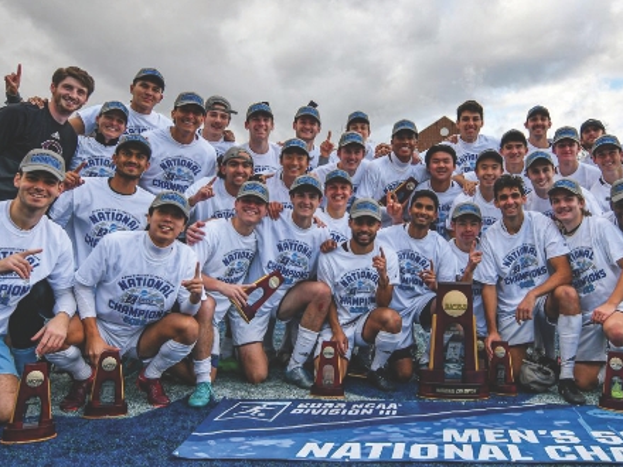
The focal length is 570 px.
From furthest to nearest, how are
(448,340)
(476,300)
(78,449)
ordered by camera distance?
(476,300)
(448,340)
(78,449)

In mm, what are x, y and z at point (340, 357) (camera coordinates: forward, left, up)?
(4576, -240, -992)

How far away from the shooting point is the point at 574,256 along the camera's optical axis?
4.63m

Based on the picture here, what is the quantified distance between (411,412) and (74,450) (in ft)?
6.55

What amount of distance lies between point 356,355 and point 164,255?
1922 mm

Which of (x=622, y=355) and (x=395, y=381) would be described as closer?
(x=622, y=355)

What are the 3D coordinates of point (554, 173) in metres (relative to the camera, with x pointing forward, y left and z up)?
(5.74, -2.56, 0.64)

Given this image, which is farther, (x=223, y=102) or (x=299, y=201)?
(x=223, y=102)

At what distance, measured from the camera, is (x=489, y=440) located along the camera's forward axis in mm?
3116

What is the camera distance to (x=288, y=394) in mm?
4434

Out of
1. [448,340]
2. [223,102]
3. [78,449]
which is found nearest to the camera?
[78,449]

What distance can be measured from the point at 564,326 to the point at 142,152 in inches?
145

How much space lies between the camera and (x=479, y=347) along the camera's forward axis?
4.71m

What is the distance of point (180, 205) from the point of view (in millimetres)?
4258

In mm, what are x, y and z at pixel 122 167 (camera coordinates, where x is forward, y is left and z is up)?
(4786, 1498, 530)

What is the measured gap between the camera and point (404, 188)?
20.4 feet

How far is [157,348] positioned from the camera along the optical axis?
174 inches

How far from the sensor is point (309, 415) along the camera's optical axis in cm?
374

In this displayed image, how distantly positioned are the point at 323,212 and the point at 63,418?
2793mm

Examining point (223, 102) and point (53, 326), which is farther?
point (223, 102)

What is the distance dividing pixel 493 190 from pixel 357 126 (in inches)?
92.5

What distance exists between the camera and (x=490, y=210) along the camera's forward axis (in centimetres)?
561

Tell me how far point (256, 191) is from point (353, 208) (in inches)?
32.4
